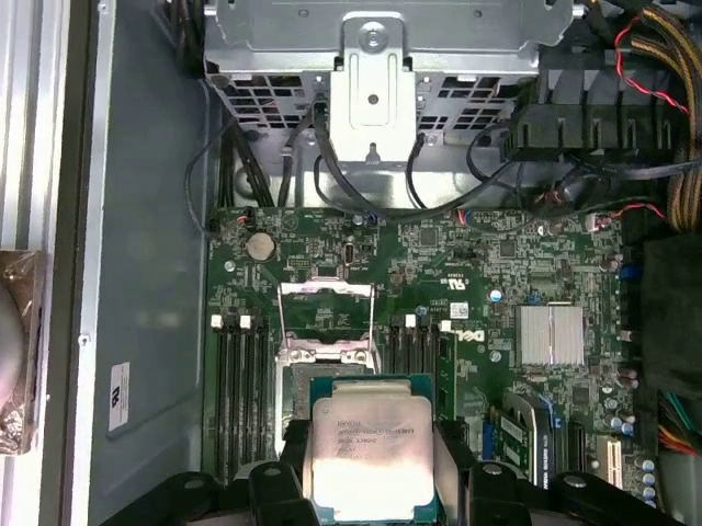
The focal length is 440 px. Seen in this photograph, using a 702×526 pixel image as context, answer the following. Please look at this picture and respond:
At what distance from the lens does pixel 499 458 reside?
0.928 ft

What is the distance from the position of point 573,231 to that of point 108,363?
308 millimetres

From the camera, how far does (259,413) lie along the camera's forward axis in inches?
12.18

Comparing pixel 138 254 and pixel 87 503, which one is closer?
pixel 87 503

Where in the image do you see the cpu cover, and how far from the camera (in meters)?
[325, 313], 0.317 meters

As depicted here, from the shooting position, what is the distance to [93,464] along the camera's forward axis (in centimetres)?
18.7

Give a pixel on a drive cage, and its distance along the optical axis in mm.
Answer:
[374, 67], 245 mm

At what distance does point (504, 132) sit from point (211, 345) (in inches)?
10.78

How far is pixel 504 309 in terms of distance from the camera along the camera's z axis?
31.4 cm

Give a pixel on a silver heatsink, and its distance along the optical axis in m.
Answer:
(547,334), 0.304 m

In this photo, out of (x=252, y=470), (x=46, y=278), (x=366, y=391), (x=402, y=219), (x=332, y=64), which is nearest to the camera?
(x=252, y=470)

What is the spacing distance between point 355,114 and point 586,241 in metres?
0.197

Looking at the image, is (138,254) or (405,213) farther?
(405,213)

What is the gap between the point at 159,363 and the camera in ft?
0.823

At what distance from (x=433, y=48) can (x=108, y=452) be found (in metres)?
0.268

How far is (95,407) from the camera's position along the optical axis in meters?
0.172

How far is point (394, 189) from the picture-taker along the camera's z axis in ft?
1.103

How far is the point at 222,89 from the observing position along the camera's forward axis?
0.889ft

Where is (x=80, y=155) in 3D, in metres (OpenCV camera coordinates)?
(-0.109, -0.046, 0.176)

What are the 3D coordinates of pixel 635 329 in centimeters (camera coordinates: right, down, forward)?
(20.3, 4.3, 30.4)
